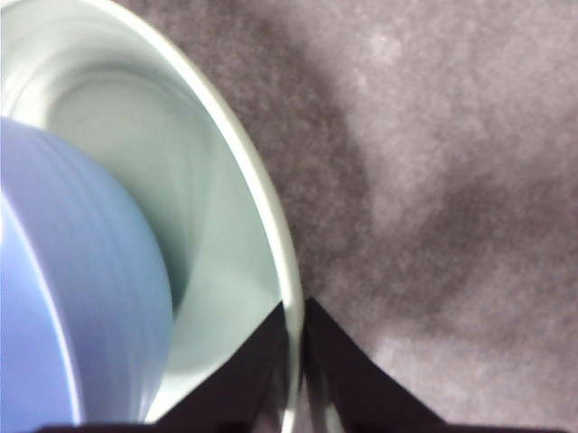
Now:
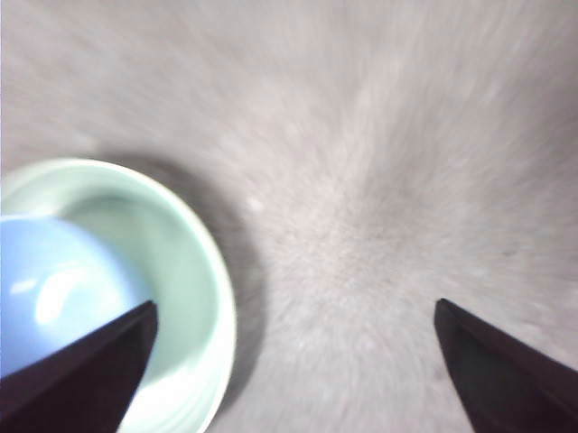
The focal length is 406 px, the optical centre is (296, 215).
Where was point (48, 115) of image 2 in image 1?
out of view
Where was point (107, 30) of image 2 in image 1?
out of view
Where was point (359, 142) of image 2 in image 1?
out of view
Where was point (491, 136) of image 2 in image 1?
out of view
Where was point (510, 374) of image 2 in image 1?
on the gripper
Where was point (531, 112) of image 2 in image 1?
out of view
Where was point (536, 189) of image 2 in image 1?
out of view
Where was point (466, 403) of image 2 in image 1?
on the gripper
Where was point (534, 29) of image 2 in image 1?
out of view
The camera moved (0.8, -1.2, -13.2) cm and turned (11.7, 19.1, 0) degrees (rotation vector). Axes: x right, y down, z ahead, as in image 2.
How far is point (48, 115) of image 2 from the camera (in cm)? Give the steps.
Match in image 1: out of view, so can't triangulate
Depth ≈ 27.1 cm
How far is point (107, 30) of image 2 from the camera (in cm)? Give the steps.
Match in image 1: out of view, so can't triangulate
Depth ≈ 26.2 cm
